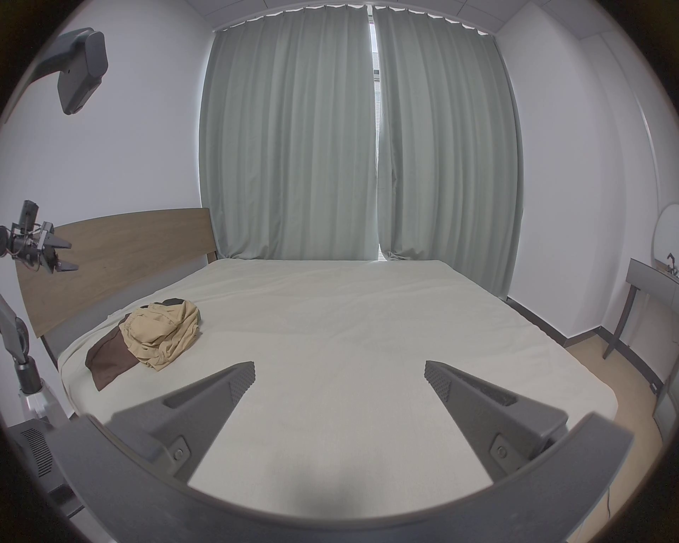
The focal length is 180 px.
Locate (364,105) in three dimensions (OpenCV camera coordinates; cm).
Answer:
(19.3, -125.9, 108.4)

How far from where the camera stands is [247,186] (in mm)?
1316

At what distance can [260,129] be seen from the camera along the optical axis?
1.179 meters

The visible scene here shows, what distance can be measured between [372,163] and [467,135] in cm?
84.2

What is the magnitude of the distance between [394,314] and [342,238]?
904 millimetres

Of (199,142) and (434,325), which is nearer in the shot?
(434,325)

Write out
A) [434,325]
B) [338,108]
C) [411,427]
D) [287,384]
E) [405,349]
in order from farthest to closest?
[338,108] > [434,325] > [405,349] > [287,384] > [411,427]

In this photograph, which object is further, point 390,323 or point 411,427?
point 390,323

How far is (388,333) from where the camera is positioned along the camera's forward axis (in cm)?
56.0

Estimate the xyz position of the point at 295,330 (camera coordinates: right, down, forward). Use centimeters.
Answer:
(-14.5, 19.2, 58.8)

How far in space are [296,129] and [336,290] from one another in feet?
4.080

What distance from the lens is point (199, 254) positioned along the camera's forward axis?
4.168ft

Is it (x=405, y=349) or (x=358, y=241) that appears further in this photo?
(x=358, y=241)

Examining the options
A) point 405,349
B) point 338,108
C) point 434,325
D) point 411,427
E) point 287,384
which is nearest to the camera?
point 411,427

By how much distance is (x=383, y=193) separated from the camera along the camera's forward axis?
1.302 metres

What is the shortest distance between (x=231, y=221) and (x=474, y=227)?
2.060 m

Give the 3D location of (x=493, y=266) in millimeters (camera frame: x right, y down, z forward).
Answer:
(1399, -50, 1363)

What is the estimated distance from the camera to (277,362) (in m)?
0.447

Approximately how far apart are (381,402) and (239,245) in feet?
5.188

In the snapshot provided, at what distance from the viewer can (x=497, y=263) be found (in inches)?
52.79

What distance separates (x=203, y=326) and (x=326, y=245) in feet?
3.527

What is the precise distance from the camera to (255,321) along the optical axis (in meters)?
0.627

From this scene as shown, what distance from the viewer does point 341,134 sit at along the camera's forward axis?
3.829ft
